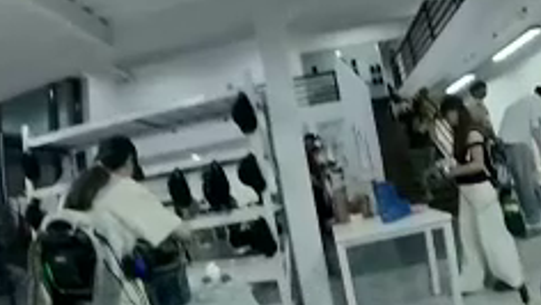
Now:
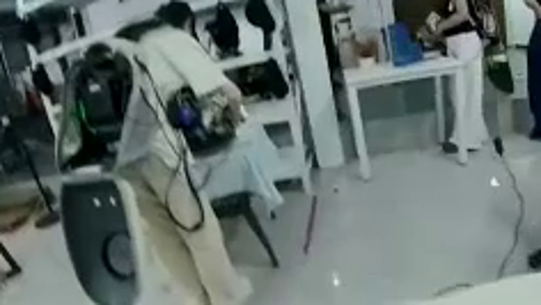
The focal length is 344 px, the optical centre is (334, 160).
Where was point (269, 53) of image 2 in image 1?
[259, 211]
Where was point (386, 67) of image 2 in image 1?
[375, 223]
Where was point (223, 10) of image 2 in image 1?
[216, 168]
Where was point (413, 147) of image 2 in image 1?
[409, 301]
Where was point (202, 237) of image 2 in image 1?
out of view
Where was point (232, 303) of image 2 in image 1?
out of view
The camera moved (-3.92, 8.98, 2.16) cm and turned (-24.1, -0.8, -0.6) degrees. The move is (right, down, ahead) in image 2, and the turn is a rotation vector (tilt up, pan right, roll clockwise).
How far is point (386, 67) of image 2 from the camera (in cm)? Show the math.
In image 1: (375, 223)
Lens distortion: small
Without the rotation = (375, 223) rotated by (24.1, 0.8, 0.6) degrees = (381, 76)
Disparity in y = 76 − 67 = 9 px, too small to triangulate
Depth ≈ 243.5 cm
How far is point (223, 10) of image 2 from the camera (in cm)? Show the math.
In image 1: (216, 168)
Lens distortion: too large to triangulate
Depth ≈ 200.4 cm
